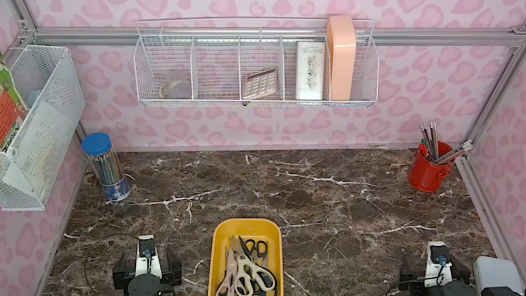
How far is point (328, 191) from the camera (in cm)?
112.4
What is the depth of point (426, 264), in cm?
81.2
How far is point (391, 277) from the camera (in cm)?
95.2
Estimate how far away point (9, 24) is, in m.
0.904
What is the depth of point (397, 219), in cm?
106.7
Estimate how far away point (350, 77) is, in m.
0.887
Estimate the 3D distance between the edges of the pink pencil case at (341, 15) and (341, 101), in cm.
18.6
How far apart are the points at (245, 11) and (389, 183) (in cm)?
61.1
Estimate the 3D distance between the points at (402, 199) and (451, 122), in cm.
31.3
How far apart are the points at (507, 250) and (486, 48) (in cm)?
52.7
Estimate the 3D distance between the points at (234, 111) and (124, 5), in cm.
40.1
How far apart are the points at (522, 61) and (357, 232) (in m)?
0.598
